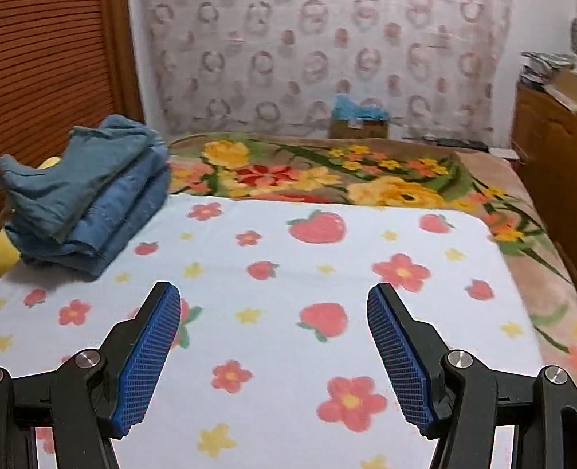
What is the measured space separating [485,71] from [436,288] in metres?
1.856

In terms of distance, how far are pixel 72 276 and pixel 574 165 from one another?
1.819 m

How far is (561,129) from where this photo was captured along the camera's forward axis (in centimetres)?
135.9

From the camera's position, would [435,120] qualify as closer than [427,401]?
No

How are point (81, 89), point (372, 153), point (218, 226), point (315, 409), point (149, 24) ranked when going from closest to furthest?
point (315, 409), point (218, 226), point (81, 89), point (372, 153), point (149, 24)

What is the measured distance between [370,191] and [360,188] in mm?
41

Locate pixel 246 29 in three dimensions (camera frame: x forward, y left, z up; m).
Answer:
(1.873, 0.240, 1.168)

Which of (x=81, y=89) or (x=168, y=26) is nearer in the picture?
(x=81, y=89)

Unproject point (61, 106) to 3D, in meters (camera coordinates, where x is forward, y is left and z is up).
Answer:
(0.906, 0.684, 0.372)

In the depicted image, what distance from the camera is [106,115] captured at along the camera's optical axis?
45.08 inches

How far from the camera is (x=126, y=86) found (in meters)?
1.222

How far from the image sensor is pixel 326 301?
46.6cm

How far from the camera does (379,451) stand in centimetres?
29.9

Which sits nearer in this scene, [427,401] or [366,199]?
[427,401]

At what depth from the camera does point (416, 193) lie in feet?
3.880

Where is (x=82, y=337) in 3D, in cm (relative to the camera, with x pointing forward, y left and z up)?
(35.9, 23.0, -12.1)

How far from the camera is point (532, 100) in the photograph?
1614mm

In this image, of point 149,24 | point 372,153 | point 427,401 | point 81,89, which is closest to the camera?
point 427,401

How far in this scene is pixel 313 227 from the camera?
578 mm

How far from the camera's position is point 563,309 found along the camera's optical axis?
24.68 inches

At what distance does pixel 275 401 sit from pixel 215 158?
128.7cm

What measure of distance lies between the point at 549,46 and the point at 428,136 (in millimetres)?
999

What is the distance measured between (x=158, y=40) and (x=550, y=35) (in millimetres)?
2425
